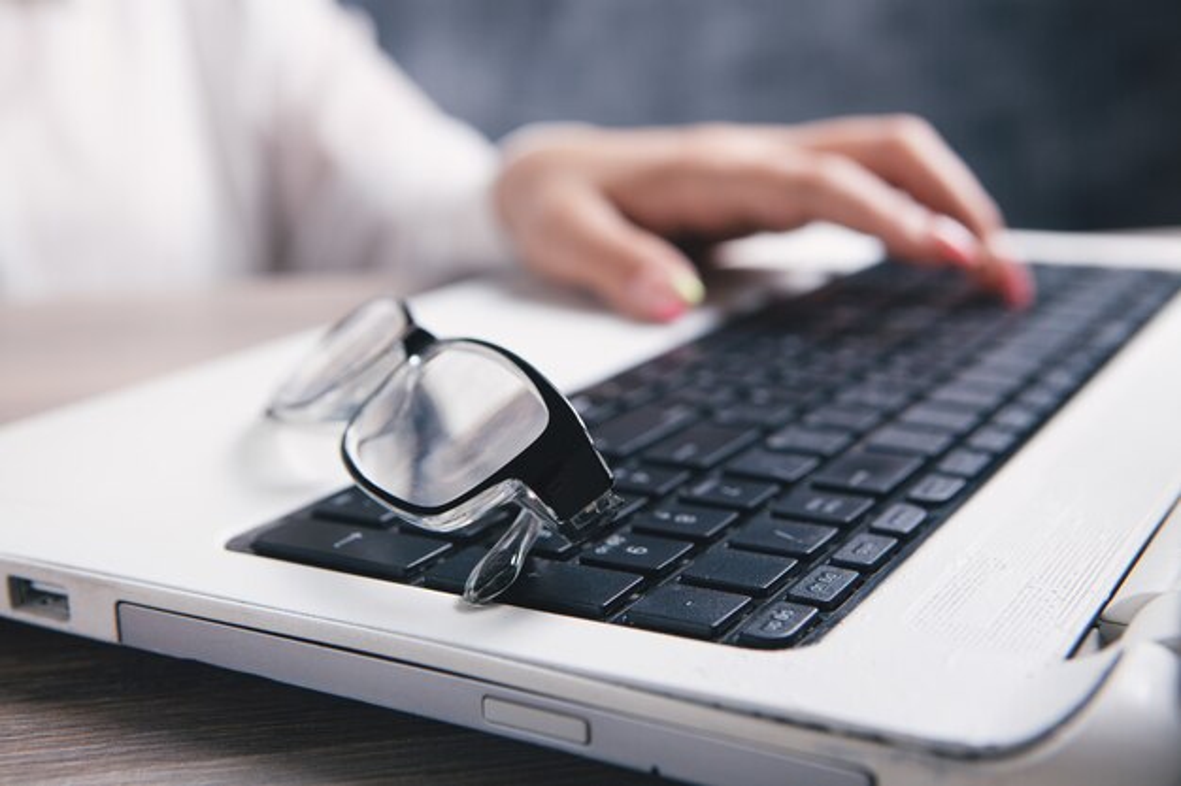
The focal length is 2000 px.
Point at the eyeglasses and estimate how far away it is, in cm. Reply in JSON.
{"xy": [451, 434], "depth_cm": 47.9}
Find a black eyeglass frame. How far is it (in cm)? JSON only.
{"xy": [532, 468], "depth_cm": 44.8}
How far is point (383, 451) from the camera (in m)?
0.484
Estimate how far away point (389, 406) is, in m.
0.500
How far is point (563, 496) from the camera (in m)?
0.448
